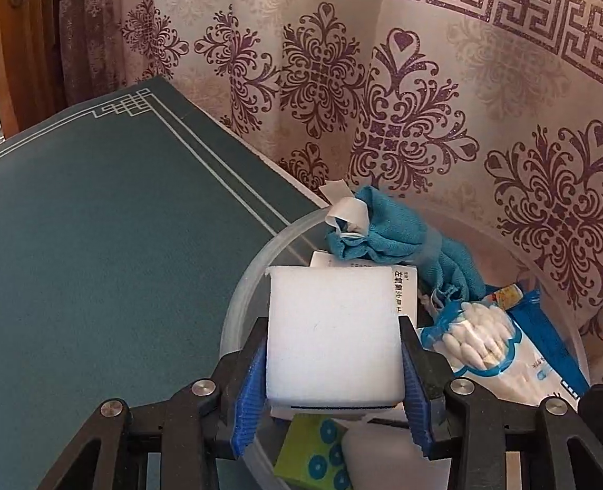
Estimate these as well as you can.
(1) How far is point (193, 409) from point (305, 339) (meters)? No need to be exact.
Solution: Roughly 0.04 meters
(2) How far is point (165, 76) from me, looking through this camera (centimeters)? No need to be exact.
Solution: Roughly 39 centimeters
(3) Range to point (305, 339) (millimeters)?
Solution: Roughly 99 millimeters
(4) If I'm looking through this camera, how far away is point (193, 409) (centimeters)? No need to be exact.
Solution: Roughly 7 centimeters
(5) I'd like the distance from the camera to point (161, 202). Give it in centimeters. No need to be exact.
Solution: Roughly 24 centimeters
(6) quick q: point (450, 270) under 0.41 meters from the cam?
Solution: Yes
